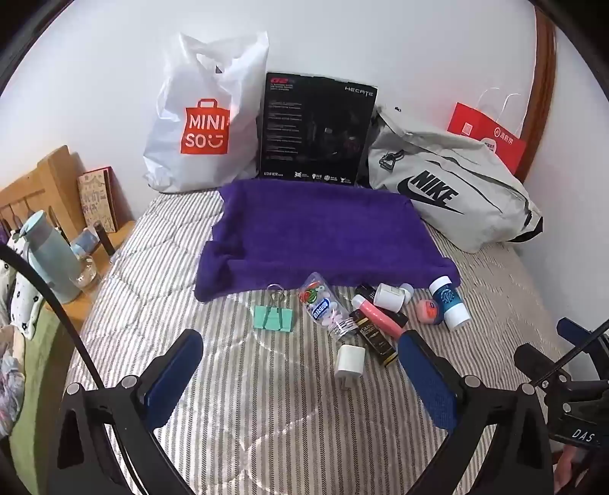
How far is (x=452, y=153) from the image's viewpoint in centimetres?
36.1

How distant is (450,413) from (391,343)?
21.5cm

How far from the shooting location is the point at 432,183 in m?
0.380

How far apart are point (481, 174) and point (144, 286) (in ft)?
1.947

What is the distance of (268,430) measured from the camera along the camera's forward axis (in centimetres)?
17.9

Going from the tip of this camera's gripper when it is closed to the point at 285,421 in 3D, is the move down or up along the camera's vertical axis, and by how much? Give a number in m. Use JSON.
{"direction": "down", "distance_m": 0.116}

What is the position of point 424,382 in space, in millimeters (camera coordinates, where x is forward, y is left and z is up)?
(77, -50, -48)

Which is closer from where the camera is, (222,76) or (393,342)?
(393,342)

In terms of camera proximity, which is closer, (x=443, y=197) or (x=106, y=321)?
(x=106, y=321)

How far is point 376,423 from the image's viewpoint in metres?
0.189

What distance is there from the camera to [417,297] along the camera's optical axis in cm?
30.6

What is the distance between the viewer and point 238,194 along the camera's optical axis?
375 mm

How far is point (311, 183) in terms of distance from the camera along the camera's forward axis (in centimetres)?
41.6

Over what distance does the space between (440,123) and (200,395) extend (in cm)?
70.9

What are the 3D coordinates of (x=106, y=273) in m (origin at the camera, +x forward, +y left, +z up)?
(0.273, 0.306, -0.016)

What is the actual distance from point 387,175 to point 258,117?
0.288 metres

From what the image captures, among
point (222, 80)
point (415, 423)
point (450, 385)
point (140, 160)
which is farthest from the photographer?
point (140, 160)

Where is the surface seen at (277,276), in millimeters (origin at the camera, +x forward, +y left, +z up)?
(279, 28, -15)

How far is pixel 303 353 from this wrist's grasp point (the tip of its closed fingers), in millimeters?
126

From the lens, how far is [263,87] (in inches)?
13.08

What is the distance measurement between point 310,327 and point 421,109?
54.4 cm

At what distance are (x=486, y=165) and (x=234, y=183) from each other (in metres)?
0.491

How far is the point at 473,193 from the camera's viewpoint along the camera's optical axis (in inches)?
13.18

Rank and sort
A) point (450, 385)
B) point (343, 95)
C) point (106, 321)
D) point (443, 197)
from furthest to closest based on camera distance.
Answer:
point (443, 197)
point (343, 95)
point (106, 321)
point (450, 385)

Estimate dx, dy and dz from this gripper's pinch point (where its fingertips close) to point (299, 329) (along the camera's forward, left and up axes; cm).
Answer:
(13.0, 0.2, -4.0)

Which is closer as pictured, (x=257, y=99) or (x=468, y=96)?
(x=257, y=99)

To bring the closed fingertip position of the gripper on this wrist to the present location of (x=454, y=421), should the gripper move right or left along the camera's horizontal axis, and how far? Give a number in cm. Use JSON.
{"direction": "right", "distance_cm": 5.0}
